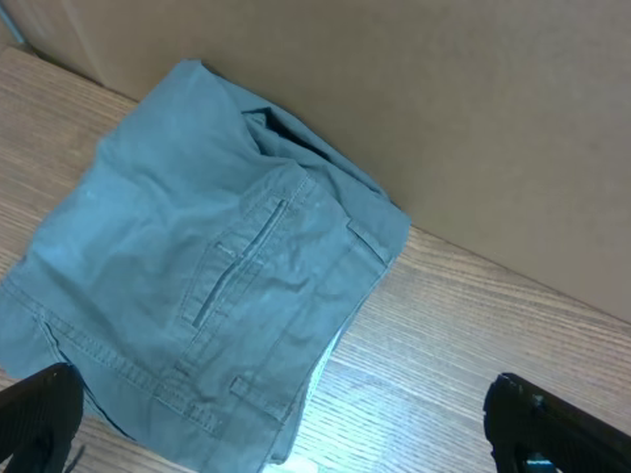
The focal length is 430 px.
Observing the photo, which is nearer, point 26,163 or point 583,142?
point 583,142

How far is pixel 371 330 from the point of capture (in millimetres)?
428

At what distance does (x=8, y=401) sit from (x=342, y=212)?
12.54 inches

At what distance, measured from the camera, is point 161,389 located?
29.2 cm

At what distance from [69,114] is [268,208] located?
0.256m

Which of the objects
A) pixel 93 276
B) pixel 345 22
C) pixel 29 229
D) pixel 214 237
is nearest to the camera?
pixel 345 22

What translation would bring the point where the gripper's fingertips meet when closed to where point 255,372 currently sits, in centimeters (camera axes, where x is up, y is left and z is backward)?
(-6.8, 3.8, -22.3)

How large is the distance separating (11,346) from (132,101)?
279 millimetres

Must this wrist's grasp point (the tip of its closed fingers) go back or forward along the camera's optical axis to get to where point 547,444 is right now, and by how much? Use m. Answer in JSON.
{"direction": "back", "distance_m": 0.017}

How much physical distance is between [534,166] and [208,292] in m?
0.256

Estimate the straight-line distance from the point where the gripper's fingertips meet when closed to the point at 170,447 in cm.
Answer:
24.0

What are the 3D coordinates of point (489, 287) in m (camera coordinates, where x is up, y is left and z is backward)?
(-0.055, -0.187, -0.473)

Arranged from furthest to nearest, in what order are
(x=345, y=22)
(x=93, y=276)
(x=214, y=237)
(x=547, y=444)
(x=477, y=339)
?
(x=477, y=339), (x=214, y=237), (x=93, y=276), (x=345, y=22), (x=547, y=444)

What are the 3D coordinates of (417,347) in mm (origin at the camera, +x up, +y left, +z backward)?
(-111, -101, -433)

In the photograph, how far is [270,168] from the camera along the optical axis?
0.357 m

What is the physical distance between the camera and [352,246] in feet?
1.205

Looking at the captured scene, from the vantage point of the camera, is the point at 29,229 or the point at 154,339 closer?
the point at 154,339

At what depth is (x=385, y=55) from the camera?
0.890 feet

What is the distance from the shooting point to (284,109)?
1.172 ft

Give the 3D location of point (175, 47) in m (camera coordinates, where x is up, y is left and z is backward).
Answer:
(0.154, 0.115, -0.341)

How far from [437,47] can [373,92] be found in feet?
0.197

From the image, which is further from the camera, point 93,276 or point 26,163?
point 26,163

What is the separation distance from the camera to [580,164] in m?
0.296

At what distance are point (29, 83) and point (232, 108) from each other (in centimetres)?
27.0

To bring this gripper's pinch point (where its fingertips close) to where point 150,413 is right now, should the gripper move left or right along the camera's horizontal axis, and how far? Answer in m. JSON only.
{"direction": "left", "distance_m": 0.107}

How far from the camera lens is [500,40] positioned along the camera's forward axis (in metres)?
0.235

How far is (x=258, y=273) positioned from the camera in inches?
13.61
